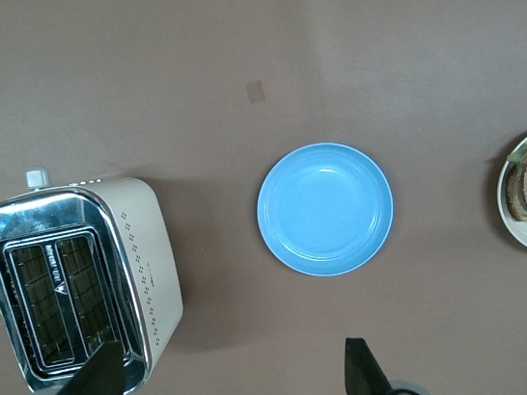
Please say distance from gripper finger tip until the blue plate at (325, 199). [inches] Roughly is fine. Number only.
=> 16
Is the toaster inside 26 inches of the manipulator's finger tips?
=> Yes.
